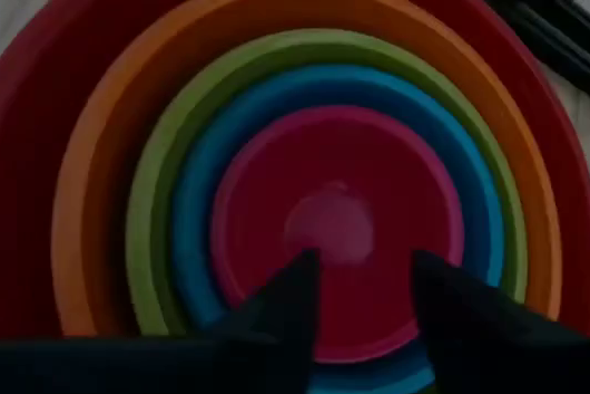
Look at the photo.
Operator: Is the pointing axis of your fingers within 1.3 in of the olive-green at pixel (148, 201)?
(A) Yes (B) No
Robot: (B) No
Operator: Looking at the image, how far left or right of the fingertips is the pink bowl at pixel (338, 223) in inches?
Robot: left by 0.5 in
Operator: Is the pink bowl at pixel (338, 223) still farther away than 3.2 in along the line the tool tip is pointing?
(A) Yes (B) No
Robot: (B) No
Operator: Along the direction of approach, how far does the olive-green at pixel (148, 201) lie ahead of the tips in inches?
Robot: 0.6 in
